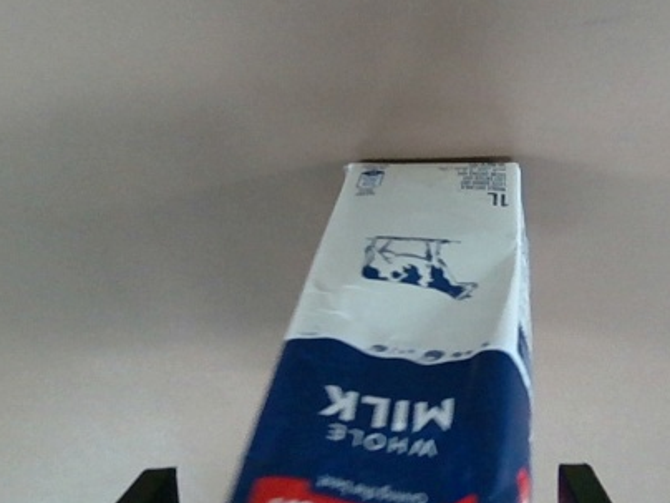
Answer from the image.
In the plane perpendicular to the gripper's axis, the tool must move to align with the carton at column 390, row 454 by 5 millimetres right and 5 millimetres up.
